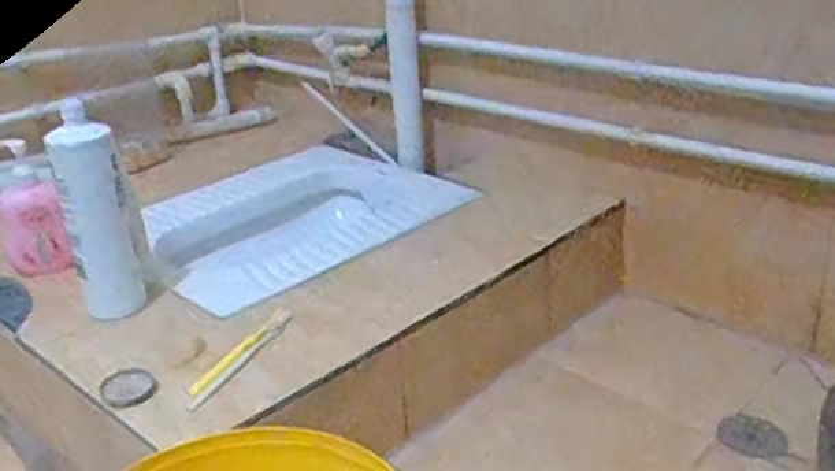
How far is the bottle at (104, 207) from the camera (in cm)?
100.9
